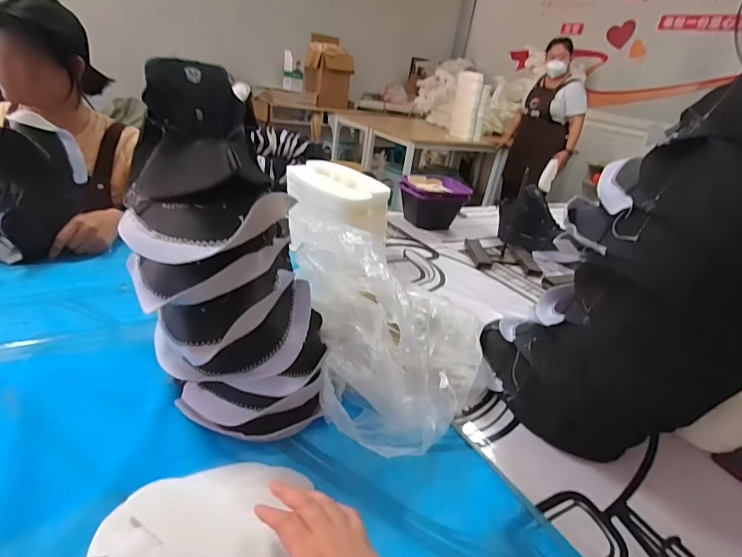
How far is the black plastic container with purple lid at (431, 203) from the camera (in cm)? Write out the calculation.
Edge pixels: (400, 194), (472, 194)
Real size ≈ 22.4 cm
Size in pixels = 472 - 400 = 72 px
Focal length ≈ 430 px
Distance = focal length * real size / size in pixels = 430 * 22.4 / 72 = 133.8 cm
